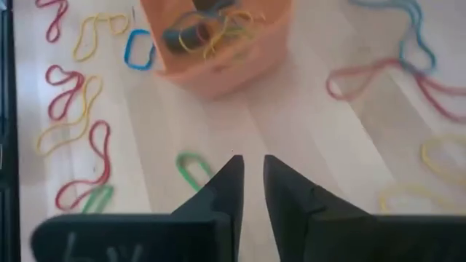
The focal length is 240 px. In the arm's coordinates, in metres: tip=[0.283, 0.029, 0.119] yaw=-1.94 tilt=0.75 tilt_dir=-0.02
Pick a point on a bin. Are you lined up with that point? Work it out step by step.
Bin: pixel (219, 81)
Where the gripper would land if lowered straight down: (284, 193)
Error right in the picture ≈ -0.051 m
Error up in the picture ≈ 0.104 m
Picture right, in the arm's axes = (cos(yaw), sin(yaw)) = (cos(-1.94), sin(-1.94)) = (-0.361, -0.933)
Picture up, in the arm's axes = (-sin(yaw), cos(yaw)) = (0.933, -0.361)
Move = error right * picture right + error up * picture up = -0.051 * (-0.361, -0.933) + 0.104 * (0.933, -0.361) = (0.115, 0.010) m
New position = tip + move = (0.283, 0.029) + (0.115, 0.010) = (0.398, 0.039) m
Distance to move = sqrt(0.115^2 + 0.010^2) = 0.115 m
Lined up (within 0.02 m)? 0.115 >= 0.02, so no
